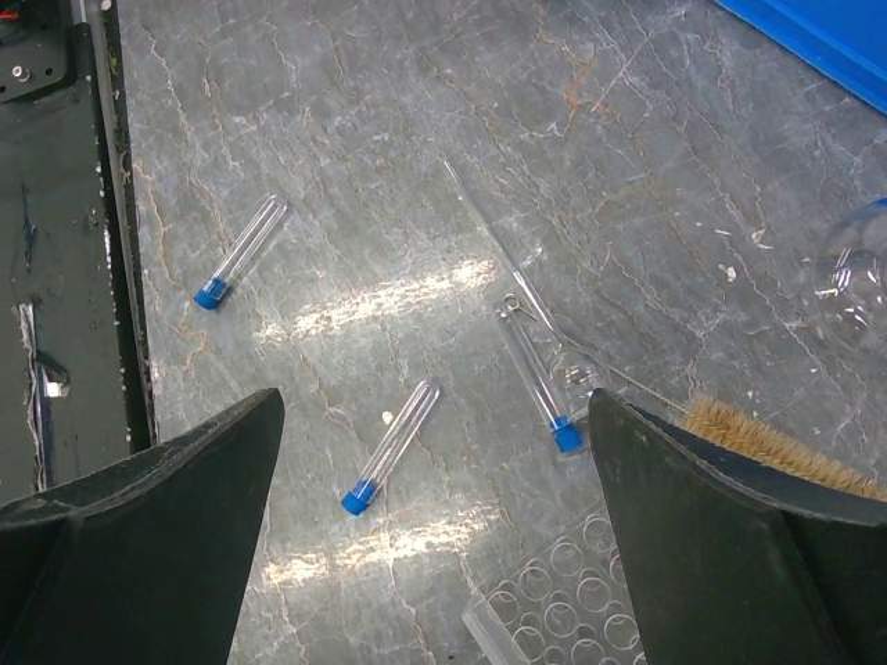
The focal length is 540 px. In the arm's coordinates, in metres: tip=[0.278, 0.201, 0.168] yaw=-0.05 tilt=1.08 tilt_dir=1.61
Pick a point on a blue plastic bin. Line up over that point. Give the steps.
Blue plastic bin: pixel (839, 35)
Spot straight below the gripper: (483, 427)
Offset right in the picture ≈ 0.189 m
Offset up in the picture ≈ 0.192 m
Picture right, in the arm's axes = (cos(yaw), sin(yaw)) = (cos(-0.05), sin(-0.05)) = (0.999, -0.050)
Picture up, in the arm's axes = (-sin(yaw), cos(yaw)) = (0.050, 0.999)
Move = offset right × picture right + offset up × picture up = 0.189 × (0.999, -0.050) + 0.192 × (0.050, 0.999) = (0.198, 0.182) m
New position = tip + move = (0.278, 0.201) + (0.198, 0.182) = (0.476, 0.383) m
Distance to move = √(0.198² + 0.182²) = 0.269 m
Lined up before moving (within 0.02 m)? 0.269 ≥ 0.02, so no
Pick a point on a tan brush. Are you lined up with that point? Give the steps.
Tan brush: pixel (710, 419)
Spot straight below the gripper: (483, 427)
Offset right in the picture ≈ 0.113 m
Offset up in the picture ≈ 0.002 m
Picture right, in the arm's axes = (cos(yaw), sin(yaw)) = (cos(-0.05), sin(-0.05)) = (0.999, -0.050)
Picture up, in the arm's axes = (-sin(yaw), cos(yaw)) = (0.050, 0.999)
Move = offset right × picture right + offset up × picture up = 0.113 × (0.999, -0.050) + 0.002 × (0.050, 0.999) = (0.113, -0.004) m
New position = tip + move = (0.278, 0.201) + (0.113, -0.004) = (0.391, 0.197) m
Distance to move = √(0.113² + (-0.004)²) = 0.113 m
Lined up (within 0.02 m)? 0.113 ≥ 0.02, so no
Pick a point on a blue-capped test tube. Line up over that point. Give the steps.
Blue-capped test tube: pixel (272, 211)
Spot straight below the gripper: (483, 427)
Offset right in the picture ≈ -0.132 m
Offset up in the picture ≈ 0.139 m
Picture right, in the arm's axes = (cos(yaw), sin(yaw)) = (cos(-0.05), sin(-0.05)) = (0.999, -0.050)
Picture up, in the arm's axes = (-sin(yaw), cos(yaw)) = (0.050, 0.999)
Move = offset right × picture right + offset up × picture up = -0.132 × (0.999, -0.050) + 0.139 × (0.050, 0.999) = (-0.125, 0.145) m
New position = tip + move = (0.278, 0.201) + (-0.125, 0.145) = (0.153, 0.346) m
Distance to move = √((-0.125)² + 0.145²) = 0.191 m
Lined up before moving (within 0.02 m)? 0.191 ≥ 0.02, so no
